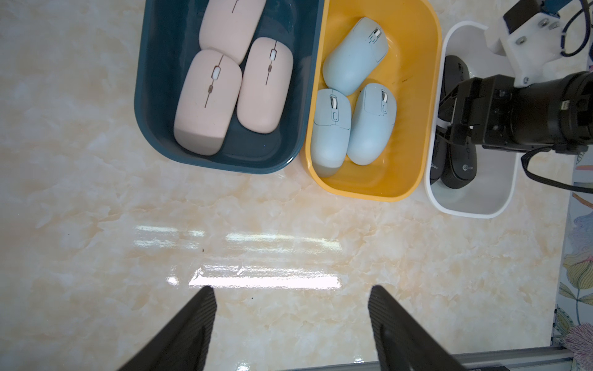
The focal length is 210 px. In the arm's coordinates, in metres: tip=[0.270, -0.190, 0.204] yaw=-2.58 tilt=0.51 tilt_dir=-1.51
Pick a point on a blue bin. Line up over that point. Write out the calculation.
Blue bin: pixel (252, 152)
Where the gripper would land: (257, 217)
Offset right in the picture ~ -0.006 m
Offset up in the picture ~ 0.082 m
Picture right, in the arm's axes = (cos(yaw), sin(yaw)) = (cos(-2.58), sin(-2.58)) = (-0.846, -0.533)
Picture up, in the arm's axes = (-sin(yaw), cos(yaw)) = (0.533, -0.846)
Move = offset right * picture right + offset up * picture up = -0.006 * (-0.846, -0.533) + 0.082 * (0.533, -0.846) = (0.049, -0.066) m
Goal = tip + move = (0.270, -0.190) + (0.049, -0.066) = (0.319, -0.256) m
Distance to move = sqrt(0.049**2 + (-0.066)**2) = 0.082 m
Lined up already (within 0.02 m)? 0.082 >= 0.02, so no
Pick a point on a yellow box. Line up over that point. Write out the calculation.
Yellow box: pixel (386, 181)
Where the gripper would land: (257, 217)
Offset right in the picture ~ 0.187 m
Offset up in the picture ~ 0.044 m
Picture right, in the arm's axes = (cos(yaw), sin(yaw)) = (cos(-2.58), sin(-2.58)) = (-0.846, -0.533)
Picture up, in the arm's axes = (-sin(yaw), cos(yaw)) = (0.533, -0.846)
Move = offset right * picture right + offset up * picture up = 0.187 * (-0.846, -0.533) + 0.044 * (0.533, -0.846) = (-0.135, -0.137) m
Goal = tip + move = (0.270, -0.190) + (-0.135, -0.137) = (0.135, -0.327) m
Distance to move = sqrt((-0.135)**2 + (-0.137)**2) = 0.192 m
Lined up already (within 0.02 m)? 0.192 >= 0.02, so no
